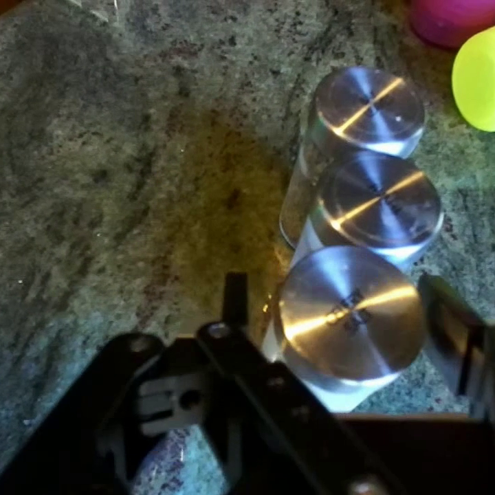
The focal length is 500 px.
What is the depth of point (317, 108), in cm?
19.4
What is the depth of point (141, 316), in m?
0.24
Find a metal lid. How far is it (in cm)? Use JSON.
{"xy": [349, 317], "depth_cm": 14.4}
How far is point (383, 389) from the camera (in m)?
0.23
